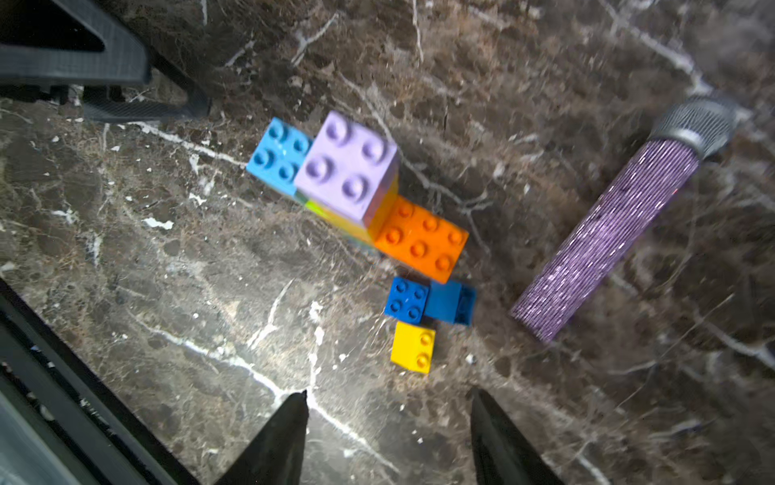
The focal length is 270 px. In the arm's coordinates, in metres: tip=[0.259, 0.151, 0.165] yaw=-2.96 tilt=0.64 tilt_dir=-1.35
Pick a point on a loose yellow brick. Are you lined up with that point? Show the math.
Loose yellow brick: at (413, 348)
Going straight down, the gripper lands at: (390, 343)
Gap right in the picture: about 0.019 m
Gap up in the picture: about -0.002 m
Picture right, in the arm's axes = (cos(yaw), sin(yaw)) = (cos(-2.96), sin(-2.96)) = (-0.984, -0.181)
Picture up, in the arm's axes = (-sin(yaw), cos(yaw)) = (0.181, -0.984)
Move = gap right * picture right + gap up * picture up = 0.019 * (-0.984, -0.181) + (-0.002) * (0.181, -0.984) = (-0.019, -0.001) m
New position = tip + move = (0.259, 0.151) + (-0.019, -0.001) = (0.240, 0.150) m
Length of the move = sqrt((-0.019)^2 + (-0.001)^2) = 0.019 m
Lined up (within 0.02 m)? 0.019 < 0.02, so yes
